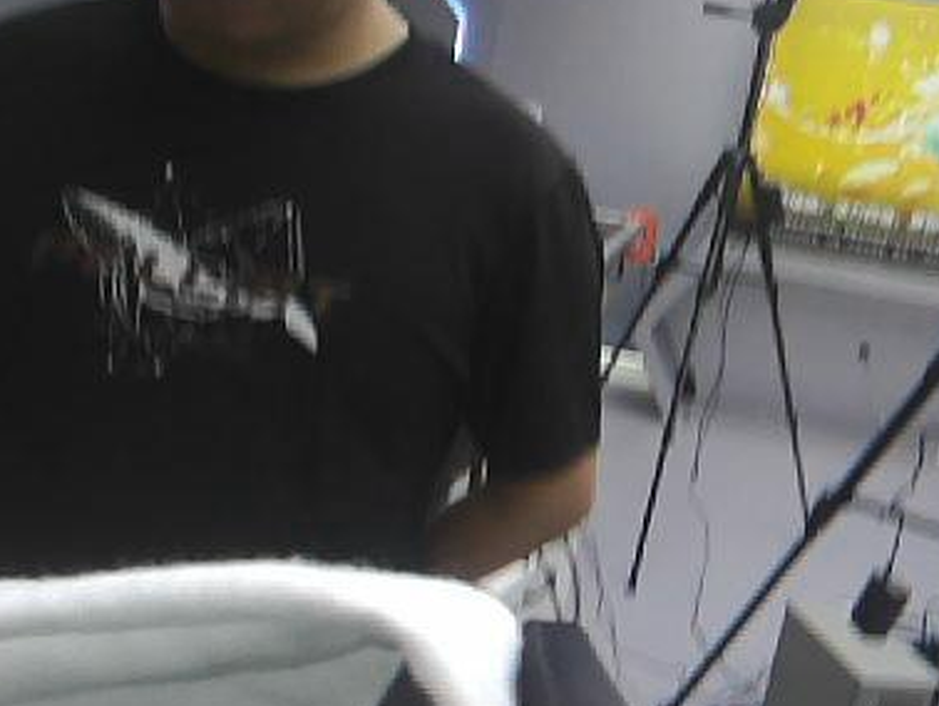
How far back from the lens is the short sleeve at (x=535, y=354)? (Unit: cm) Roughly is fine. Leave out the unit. 75
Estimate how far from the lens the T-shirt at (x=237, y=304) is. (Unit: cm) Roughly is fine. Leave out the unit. 69
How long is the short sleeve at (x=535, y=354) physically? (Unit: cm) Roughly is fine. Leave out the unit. 18
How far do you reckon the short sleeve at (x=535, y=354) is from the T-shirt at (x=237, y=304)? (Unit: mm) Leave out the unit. 182
